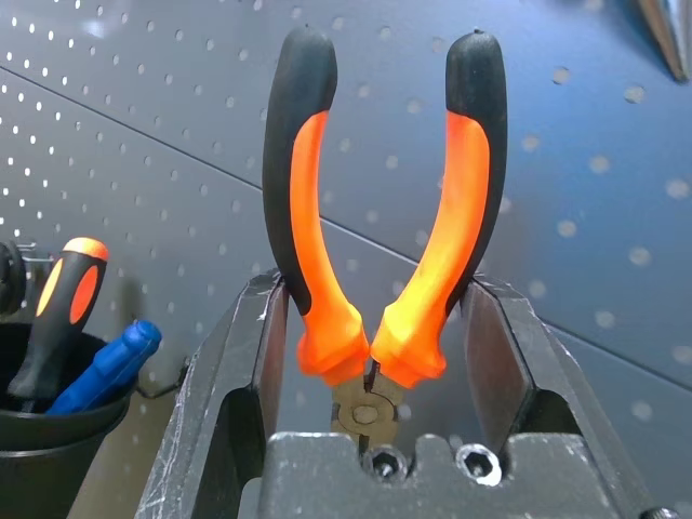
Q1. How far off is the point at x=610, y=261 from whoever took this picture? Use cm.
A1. 15.3cm

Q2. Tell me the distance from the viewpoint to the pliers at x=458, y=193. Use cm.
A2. 11.1cm

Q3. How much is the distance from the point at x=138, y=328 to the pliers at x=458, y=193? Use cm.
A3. 17.6cm

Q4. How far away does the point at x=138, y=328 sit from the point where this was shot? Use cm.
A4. 21.5cm

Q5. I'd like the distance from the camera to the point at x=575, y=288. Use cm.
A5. 15.8cm

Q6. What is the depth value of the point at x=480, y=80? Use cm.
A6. 9.7cm

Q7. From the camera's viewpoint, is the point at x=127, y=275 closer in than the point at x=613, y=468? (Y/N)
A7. N

